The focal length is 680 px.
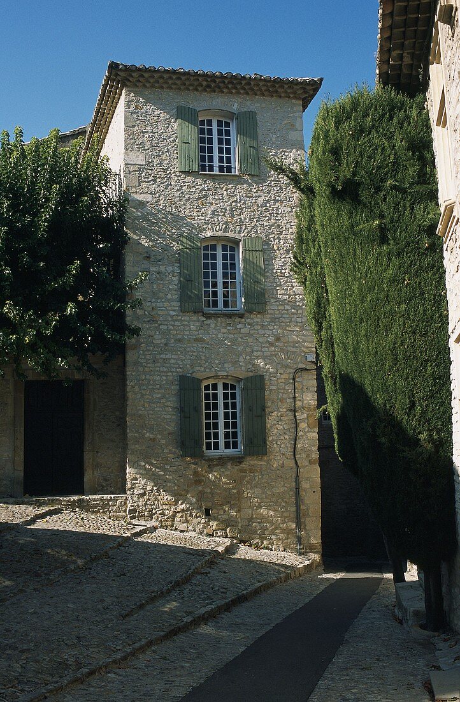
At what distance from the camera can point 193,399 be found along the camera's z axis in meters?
14.0

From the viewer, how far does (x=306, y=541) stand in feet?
46.6

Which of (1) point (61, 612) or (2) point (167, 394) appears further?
(2) point (167, 394)

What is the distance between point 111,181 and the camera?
14.9 m

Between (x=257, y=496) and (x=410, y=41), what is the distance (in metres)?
9.29

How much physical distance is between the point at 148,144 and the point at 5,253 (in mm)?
4138

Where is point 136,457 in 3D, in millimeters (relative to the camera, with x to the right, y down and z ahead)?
(-1886, 2143, 13672)

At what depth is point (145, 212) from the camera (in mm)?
14461

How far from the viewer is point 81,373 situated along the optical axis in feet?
47.0

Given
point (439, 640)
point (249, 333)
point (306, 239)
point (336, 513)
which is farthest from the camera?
point (336, 513)

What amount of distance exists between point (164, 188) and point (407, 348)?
842 cm

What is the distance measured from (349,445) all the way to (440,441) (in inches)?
121

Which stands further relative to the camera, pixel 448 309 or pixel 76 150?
pixel 76 150

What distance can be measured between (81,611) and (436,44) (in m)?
7.64

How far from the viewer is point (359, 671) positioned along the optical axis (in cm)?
646

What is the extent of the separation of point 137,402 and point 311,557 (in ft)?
15.8

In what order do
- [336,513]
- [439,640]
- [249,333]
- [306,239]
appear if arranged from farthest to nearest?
1. [336,513]
2. [249,333]
3. [306,239]
4. [439,640]

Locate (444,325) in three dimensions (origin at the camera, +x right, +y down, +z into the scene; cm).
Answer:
(244, -29, 769)

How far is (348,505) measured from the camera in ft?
63.7

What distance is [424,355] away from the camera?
769 centimetres

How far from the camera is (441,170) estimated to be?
7504mm

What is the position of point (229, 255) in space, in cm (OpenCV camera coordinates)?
(-1, -210, 1491)

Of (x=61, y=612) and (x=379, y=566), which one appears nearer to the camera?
(x=61, y=612)
